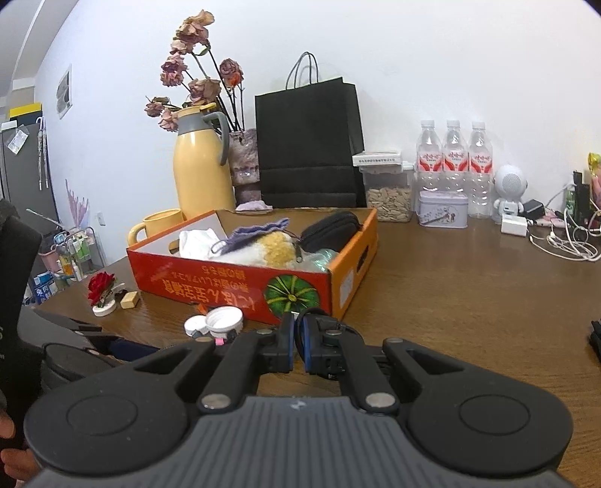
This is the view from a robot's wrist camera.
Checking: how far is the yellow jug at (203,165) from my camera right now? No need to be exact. Approx. 59cm
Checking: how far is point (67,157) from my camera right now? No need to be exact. Approx. 151cm
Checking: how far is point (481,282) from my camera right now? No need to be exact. Approx. 31cm
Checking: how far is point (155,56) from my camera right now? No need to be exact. Approx. 85cm
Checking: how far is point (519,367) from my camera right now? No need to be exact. Approx. 17cm
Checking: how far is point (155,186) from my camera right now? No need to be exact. Approx. 109cm
